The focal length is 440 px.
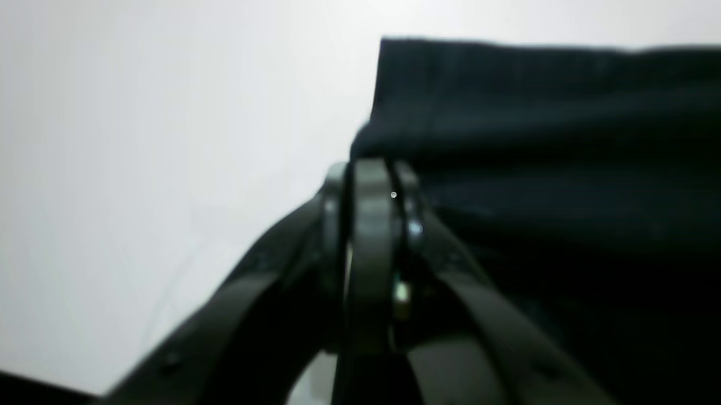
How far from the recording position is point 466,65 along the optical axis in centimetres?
18.3

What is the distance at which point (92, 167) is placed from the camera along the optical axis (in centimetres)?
24.2

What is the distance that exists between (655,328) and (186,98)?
237 mm

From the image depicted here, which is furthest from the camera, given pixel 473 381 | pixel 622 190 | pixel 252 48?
pixel 252 48

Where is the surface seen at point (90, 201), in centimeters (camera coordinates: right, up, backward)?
(-14.6, 0.0, -23.9)

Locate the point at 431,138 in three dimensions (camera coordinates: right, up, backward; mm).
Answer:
(28, 25, -174)

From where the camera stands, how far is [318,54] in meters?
0.220

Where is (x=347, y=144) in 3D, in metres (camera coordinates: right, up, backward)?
(-0.006, 0.027, -0.209)

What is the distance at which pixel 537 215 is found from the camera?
166 millimetres

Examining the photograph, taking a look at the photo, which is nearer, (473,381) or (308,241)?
(473,381)

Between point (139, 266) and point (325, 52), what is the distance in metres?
0.144

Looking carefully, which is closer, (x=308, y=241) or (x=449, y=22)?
(x=308, y=241)

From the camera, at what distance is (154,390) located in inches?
2.22

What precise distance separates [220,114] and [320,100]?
54 millimetres

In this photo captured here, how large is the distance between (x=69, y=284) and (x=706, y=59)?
0.315 m

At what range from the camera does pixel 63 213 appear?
9.53 inches

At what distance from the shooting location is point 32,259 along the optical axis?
24.2 cm

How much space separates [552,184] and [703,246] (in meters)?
0.056

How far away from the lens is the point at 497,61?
0.183m

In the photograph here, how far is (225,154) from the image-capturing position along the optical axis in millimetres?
224

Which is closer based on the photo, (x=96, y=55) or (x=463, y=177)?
(x=463, y=177)

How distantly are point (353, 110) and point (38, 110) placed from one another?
0.187 metres

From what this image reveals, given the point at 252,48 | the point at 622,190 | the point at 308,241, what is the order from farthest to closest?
the point at 252,48
the point at 622,190
the point at 308,241
